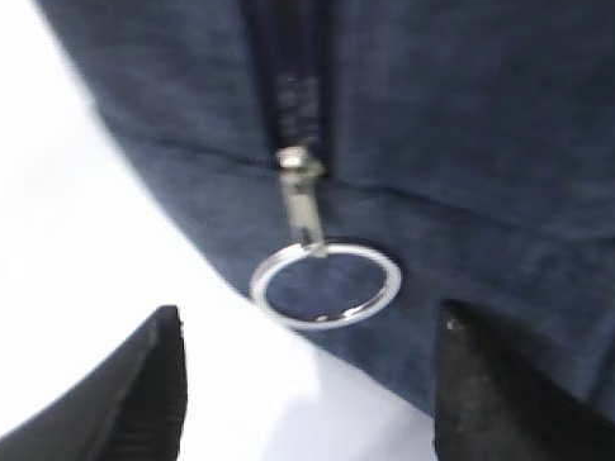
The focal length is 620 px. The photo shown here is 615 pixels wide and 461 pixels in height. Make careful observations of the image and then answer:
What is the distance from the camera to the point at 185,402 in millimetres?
119

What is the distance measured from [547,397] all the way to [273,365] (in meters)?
0.115

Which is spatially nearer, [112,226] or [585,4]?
[585,4]

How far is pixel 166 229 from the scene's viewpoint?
226mm

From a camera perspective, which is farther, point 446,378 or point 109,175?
point 109,175

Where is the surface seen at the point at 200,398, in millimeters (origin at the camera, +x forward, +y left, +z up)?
(189, 32, -51)

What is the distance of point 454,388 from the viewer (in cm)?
10.6

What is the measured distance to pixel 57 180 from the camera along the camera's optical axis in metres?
0.249

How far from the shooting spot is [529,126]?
0.082 m

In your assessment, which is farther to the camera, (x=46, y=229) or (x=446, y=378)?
(x=46, y=229)

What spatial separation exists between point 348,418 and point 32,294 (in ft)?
0.394

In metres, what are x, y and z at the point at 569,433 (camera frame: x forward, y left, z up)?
(0.077, -0.032, -0.025)

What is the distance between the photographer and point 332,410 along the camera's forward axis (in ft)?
0.591

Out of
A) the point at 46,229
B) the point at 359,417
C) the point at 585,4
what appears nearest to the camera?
the point at 585,4

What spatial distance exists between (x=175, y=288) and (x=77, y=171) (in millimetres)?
74

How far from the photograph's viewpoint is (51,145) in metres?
0.260

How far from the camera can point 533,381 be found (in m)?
0.090

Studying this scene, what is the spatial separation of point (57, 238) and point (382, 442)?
0.457 feet

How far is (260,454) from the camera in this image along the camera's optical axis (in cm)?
17.7

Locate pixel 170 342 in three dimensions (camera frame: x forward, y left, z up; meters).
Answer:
(0.107, 0.023, -0.019)

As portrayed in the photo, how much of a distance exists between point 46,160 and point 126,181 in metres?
0.040

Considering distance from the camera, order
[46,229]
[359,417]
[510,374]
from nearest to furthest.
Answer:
[510,374]
[359,417]
[46,229]

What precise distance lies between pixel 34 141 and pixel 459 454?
8.81 inches
